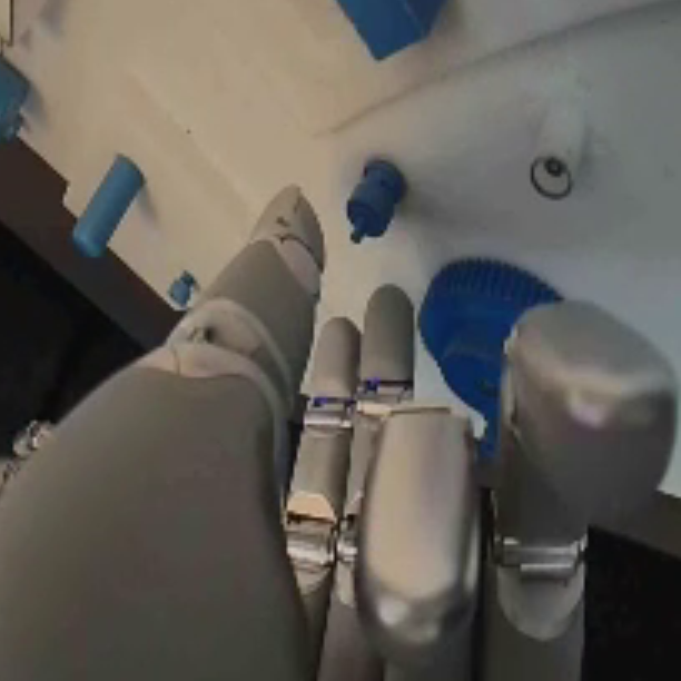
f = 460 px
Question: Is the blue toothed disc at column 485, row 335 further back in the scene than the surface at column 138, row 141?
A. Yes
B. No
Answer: B

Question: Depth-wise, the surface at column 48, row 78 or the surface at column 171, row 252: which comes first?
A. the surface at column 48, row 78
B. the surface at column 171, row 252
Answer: A

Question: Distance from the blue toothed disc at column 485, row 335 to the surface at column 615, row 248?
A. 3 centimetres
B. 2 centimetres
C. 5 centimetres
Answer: C

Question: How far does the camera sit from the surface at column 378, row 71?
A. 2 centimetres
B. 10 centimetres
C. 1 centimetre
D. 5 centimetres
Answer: B

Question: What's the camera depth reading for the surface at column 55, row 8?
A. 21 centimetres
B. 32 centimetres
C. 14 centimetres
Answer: C

